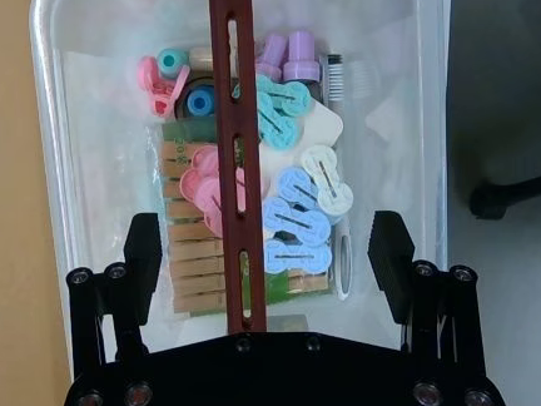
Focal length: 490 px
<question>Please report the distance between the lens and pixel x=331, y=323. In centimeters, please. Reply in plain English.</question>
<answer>From the viewpoint of this photo, pixel x=331, y=323 is 40.5 centimeters away.</answer>
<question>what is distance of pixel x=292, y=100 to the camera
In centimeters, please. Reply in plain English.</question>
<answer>Pixel x=292, y=100 lies at roughly 35.3 centimeters from the camera.</answer>
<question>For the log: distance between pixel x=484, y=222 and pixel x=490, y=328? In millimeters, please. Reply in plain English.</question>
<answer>The Euclidean distance from pixel x=484, y=222 to pixel x=490, y=328 measures 223 millimeters.</answer>
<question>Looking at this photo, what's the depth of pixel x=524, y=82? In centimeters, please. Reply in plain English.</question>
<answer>Pixel x=524, y=82 is at a depth of 93.7 centimeters.</answer>
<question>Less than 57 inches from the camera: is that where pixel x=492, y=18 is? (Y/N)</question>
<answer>Y</answer>
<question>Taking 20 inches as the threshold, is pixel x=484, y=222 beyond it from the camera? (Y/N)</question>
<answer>Y</answer>
